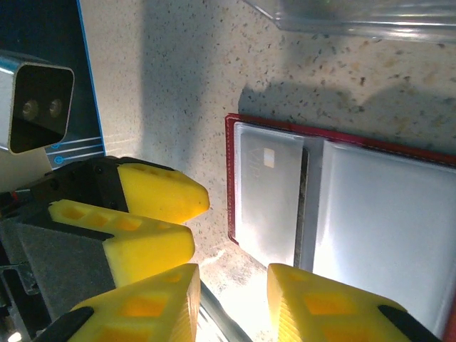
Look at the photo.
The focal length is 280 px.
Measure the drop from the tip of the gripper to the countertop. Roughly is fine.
The drop is 3 inches.
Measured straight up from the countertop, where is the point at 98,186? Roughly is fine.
Its height is 4 inches.
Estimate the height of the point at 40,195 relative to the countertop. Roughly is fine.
It's 5 inches up.
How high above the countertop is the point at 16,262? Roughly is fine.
Its height is 5 inches.
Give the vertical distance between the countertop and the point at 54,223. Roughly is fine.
Its height is 5 inches.
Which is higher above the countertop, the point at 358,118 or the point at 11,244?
The point at 11,244 is higher.
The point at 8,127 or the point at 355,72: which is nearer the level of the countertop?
The point at 355,72 is lower.
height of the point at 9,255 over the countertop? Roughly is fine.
Its height is 5 inches.
